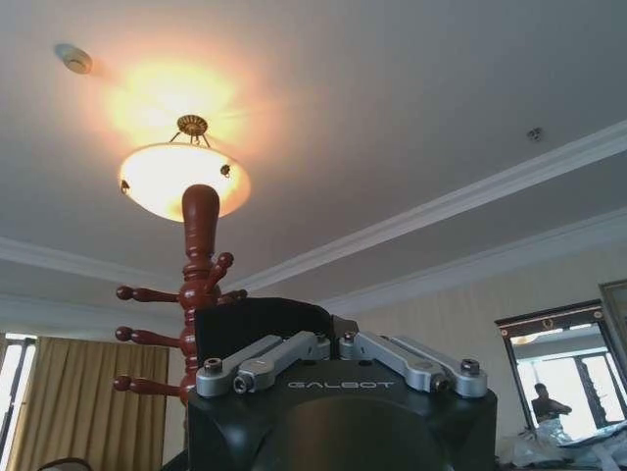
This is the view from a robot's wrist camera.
The difference in camera distance, pixel x=540, y=322 minus the red-brown coat stand @ x=191, y=294, is 2.15 meters.
The front-to-back separation from pixel x=347, y=54 back to pixel x=573, y=344 is 1.21 meters.
Taking depth into account, the red-brown coat stand @ x=191, y=294 and pixel x=540, y=322 are 3.00 meters apart.
The camera is separated from pixel x=599, y=347 by 2.70 meters.
Looking through the camera, pixel x=622, y=262 is about 2.77 meters away.
